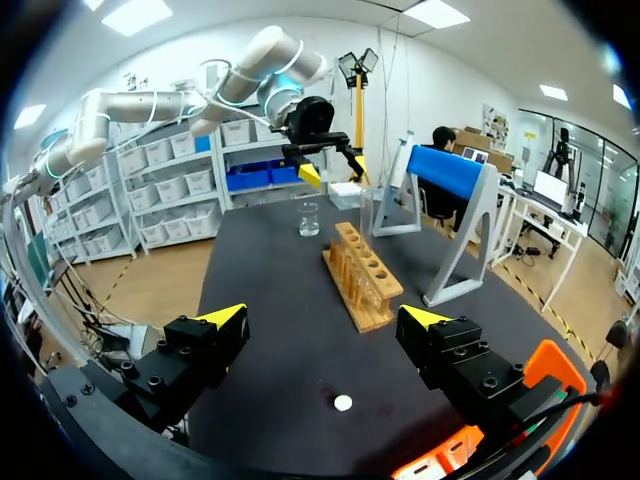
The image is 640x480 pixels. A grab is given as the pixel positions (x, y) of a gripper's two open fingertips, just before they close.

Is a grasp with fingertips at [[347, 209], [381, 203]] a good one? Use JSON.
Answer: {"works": true}

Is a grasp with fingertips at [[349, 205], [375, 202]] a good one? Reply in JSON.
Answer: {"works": true}

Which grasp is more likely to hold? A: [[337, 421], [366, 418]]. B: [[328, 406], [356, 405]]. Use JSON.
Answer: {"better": "B", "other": "slips"}

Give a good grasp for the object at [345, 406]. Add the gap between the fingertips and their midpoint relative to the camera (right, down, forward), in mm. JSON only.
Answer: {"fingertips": [[327, 404], [358, 408]], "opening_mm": 42, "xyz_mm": [24, 227, 207]}

